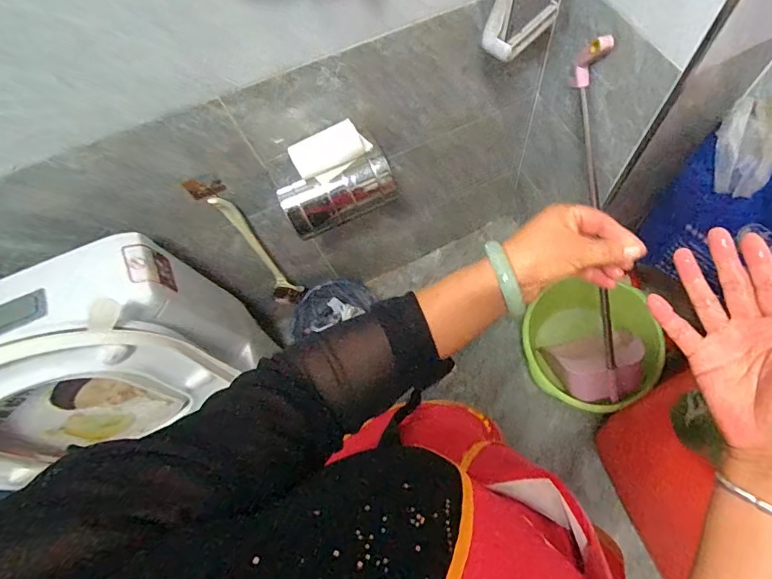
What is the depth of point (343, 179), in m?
0.771
